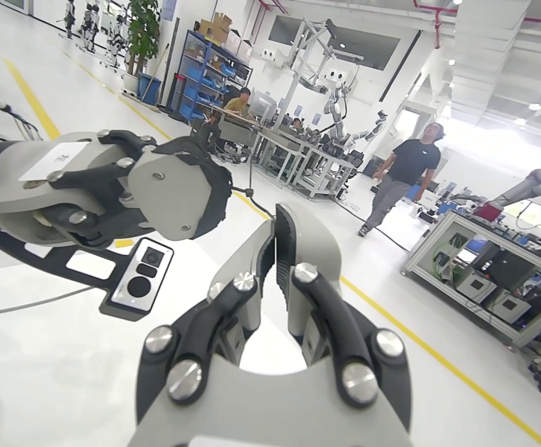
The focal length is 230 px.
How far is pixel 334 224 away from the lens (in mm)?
3381

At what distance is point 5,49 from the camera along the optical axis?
3.464 m

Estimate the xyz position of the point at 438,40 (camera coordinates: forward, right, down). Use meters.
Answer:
(4.645, 3.505, -3.837)

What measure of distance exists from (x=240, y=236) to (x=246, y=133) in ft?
8.972

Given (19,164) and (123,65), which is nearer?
(19,164)

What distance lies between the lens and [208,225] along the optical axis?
0.501ft

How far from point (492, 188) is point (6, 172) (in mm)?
7407

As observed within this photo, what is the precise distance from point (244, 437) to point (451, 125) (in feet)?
26.647

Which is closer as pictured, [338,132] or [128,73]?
[338,132]

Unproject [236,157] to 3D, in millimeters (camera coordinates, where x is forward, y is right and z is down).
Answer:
(4093, -605, -1182)

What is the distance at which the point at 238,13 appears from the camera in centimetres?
431.8

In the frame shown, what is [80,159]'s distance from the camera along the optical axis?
134 millimetres

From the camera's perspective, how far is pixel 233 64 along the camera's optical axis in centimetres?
457.1

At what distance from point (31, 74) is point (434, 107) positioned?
26.965 ft

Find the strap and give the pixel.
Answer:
(255, 201)

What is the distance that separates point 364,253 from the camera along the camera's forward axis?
2.944m

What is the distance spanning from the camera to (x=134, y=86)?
15.085 ft

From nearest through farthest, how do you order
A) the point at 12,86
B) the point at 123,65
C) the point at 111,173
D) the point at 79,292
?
the point at 111,173 < the point at 79,292 < the point at 12,86 < the point at 123,65
